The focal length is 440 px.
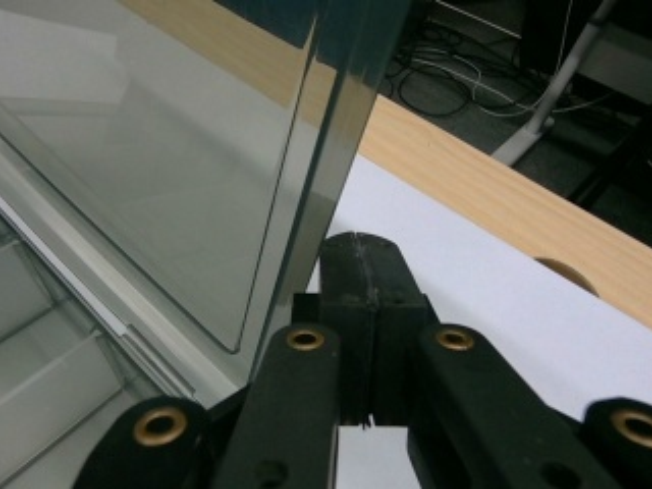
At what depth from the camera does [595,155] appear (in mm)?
1489

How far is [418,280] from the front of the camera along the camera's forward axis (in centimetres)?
21.6

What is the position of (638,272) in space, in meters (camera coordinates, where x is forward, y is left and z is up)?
(0.276, -0.193, -0.017)

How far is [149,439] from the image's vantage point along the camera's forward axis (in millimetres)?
54

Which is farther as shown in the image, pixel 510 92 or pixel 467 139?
pixel 510 92

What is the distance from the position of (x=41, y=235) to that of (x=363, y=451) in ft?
0.454

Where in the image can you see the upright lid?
(139, 172)

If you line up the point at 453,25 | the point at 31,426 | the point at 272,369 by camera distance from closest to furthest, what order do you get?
the point at 272,369 < the point at 31,426 < the point at 453,25

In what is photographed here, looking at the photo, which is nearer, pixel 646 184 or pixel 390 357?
pixel 390 357

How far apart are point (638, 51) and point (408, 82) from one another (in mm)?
685

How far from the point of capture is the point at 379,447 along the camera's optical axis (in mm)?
163

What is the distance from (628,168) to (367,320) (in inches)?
36.94

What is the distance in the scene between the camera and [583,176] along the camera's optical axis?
140.8cm

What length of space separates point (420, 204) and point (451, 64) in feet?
5.578

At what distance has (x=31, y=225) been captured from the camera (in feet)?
0.505

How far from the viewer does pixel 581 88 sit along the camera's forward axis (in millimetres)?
1432

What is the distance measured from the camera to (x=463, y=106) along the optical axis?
156.0cm

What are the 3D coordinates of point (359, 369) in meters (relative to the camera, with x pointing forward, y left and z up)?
(0.080, -0.006, -0.023)
